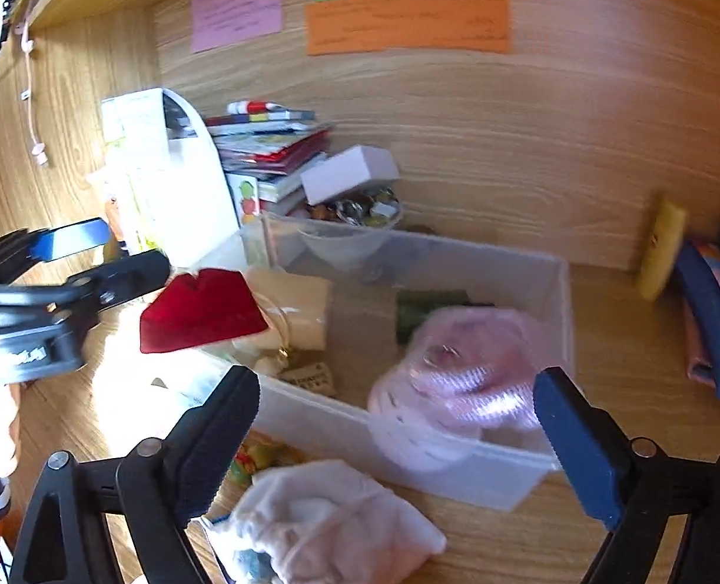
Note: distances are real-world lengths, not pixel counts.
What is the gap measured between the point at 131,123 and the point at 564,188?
436mm

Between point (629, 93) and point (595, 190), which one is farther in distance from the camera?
point (595, 190)

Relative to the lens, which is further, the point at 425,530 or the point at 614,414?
the point at 614,414

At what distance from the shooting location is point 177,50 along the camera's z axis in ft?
1.225

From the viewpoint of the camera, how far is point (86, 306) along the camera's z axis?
10.9cm

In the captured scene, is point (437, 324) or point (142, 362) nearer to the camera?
point (437, 324)

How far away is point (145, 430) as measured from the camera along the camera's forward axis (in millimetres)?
226

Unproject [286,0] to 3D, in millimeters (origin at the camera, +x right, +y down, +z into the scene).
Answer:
(-89, -311, 293)

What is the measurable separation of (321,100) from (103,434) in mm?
384

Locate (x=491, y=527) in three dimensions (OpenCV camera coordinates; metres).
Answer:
(0.067, 0.130, 0.158)

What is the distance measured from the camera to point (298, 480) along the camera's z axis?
0.496ft

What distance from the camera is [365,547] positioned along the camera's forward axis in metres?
0.123

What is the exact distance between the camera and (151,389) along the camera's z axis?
0.257 metres

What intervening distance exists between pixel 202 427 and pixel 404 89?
0.340m

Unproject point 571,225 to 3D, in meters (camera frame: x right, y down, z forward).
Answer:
(0.214, -0.066, 0.321)

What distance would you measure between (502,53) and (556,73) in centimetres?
5.2

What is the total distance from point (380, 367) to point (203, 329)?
0.127 meters

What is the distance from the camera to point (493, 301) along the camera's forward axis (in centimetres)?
26.4

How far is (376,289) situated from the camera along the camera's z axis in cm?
33.4

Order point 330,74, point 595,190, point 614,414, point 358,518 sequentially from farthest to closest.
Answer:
point 330,74 > point 595,190 > point 614,414 > point 358,518

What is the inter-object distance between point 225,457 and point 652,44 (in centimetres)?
39.8

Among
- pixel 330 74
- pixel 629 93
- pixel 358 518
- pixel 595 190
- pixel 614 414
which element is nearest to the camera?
pixel 358 518

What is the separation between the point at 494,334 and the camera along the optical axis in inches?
7.03
